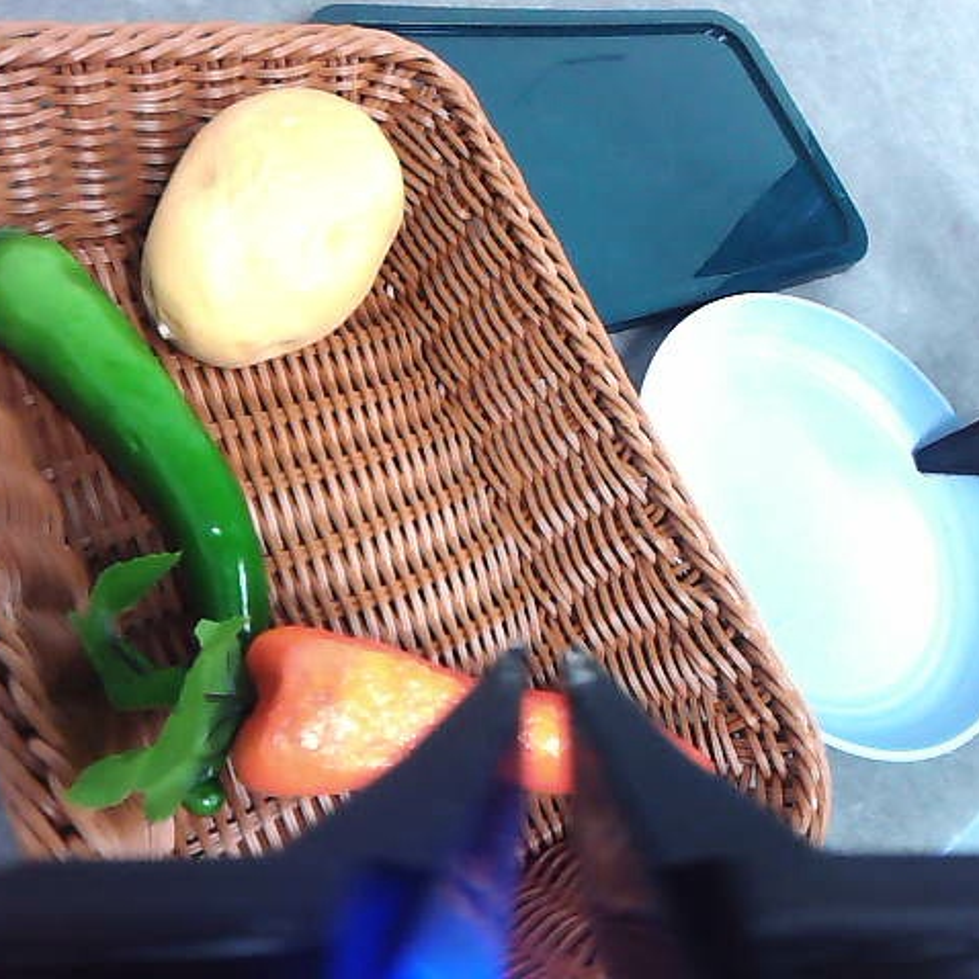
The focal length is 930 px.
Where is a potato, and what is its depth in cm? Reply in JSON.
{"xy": [275, 226], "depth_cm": 25.3}
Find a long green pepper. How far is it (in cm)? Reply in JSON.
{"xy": [111, 373], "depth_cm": 24.5}
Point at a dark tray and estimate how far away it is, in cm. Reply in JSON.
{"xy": [664, 150], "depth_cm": 45.3}
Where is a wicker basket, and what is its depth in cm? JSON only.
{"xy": [492, 467], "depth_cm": 31.9}
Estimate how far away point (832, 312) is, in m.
0.42
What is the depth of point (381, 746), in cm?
21.8
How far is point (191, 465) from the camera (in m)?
0.25
